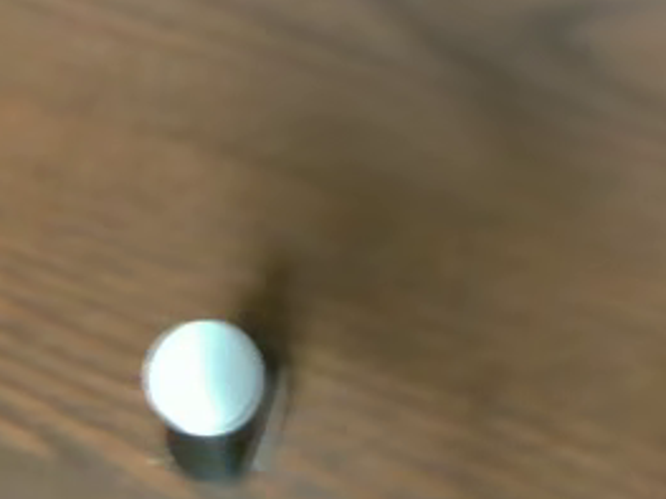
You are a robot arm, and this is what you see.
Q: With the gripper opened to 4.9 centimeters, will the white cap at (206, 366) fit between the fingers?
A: Yes.
